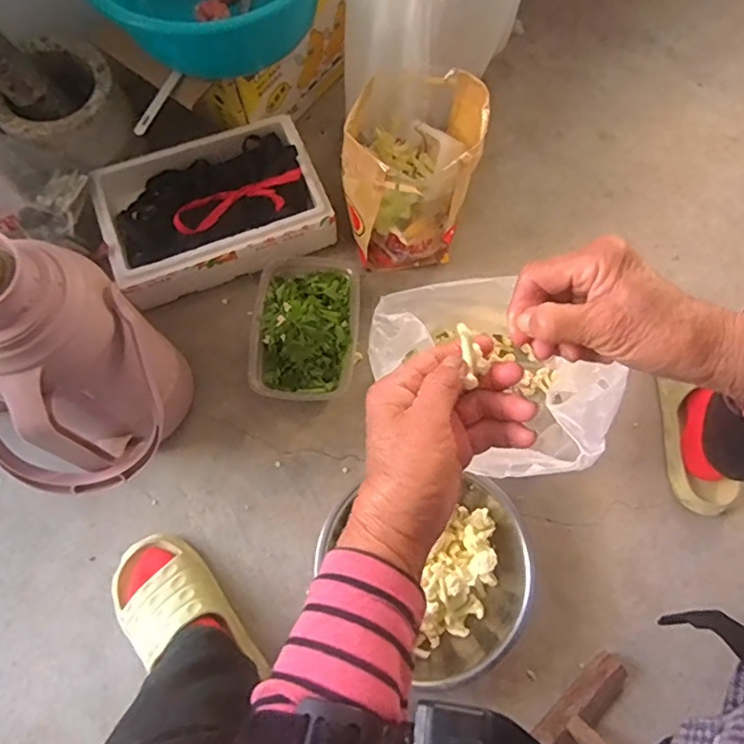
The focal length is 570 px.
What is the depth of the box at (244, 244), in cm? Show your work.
Edges: (105, 246), (317, 175)
Real span: about 33.0 cm
Span in the image = sqrt((317 - 105)^2 + (246 - 175)^2) = 224 px
Distance = focal length * real span / span in the image = 570 * 33.0 / 224 = 84.0 cm
